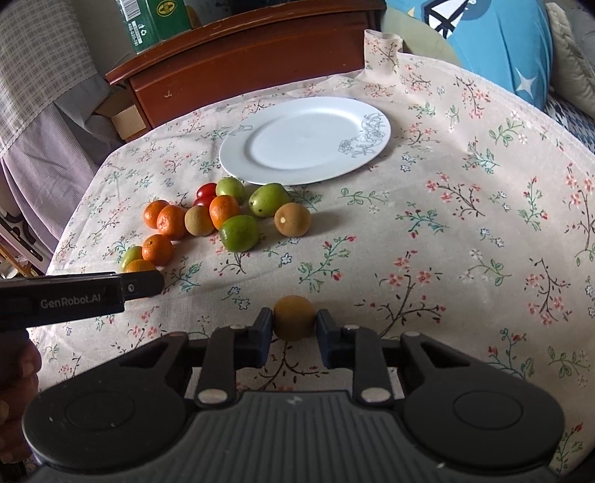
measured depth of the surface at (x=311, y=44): 14.4 in
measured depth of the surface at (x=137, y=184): 14.0 in
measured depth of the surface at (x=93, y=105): 19.2 in
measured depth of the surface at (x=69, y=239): 12.1 in
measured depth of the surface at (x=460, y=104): 9.2 in
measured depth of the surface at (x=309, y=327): 5.5 in
